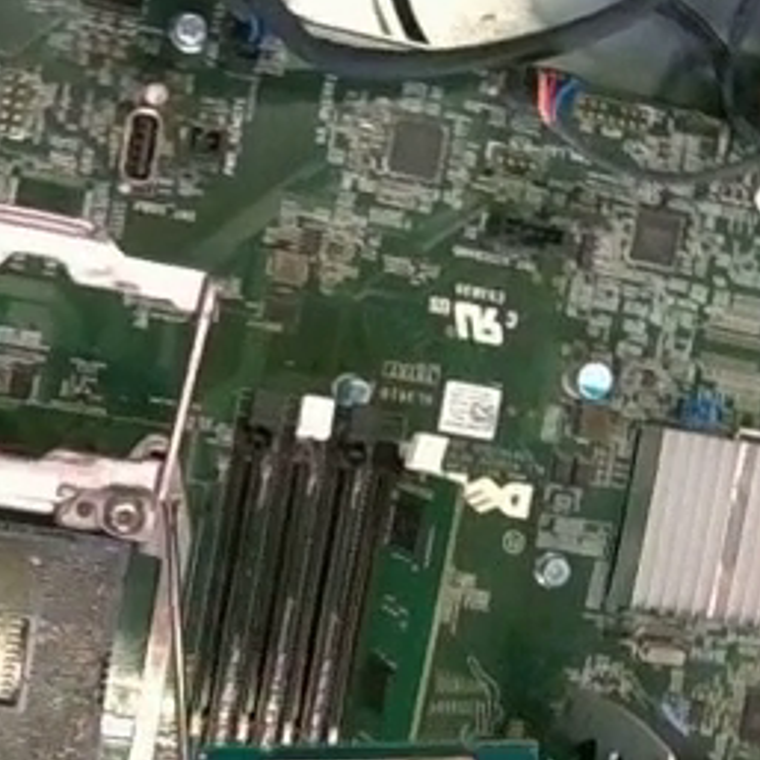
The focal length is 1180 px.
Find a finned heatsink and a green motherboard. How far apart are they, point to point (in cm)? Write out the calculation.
Finned heatsink: pixel (725, 527), depth ≈ 26.4 cm
Green motherboard: pixel (495, 226), depth ≈ 25.5 cm
Gap across the image ≈ 8.5 cm
Depth gap = 26.4 − 25.5 = 0.9 cm
Straight-line distance = √(gap across the image² + depth gap²) = √(8.5² + 0.9²) = 8.5 cm
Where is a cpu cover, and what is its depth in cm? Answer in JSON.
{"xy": [25, 332], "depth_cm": 24.1}
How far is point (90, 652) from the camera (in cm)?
24.8
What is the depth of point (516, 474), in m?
0.264
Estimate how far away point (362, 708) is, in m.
0.248
